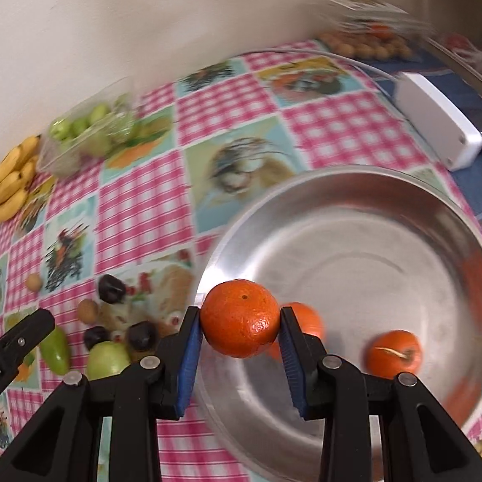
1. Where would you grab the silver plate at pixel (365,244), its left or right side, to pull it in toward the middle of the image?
Left.
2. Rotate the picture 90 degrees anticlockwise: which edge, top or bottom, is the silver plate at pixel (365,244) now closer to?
Top.
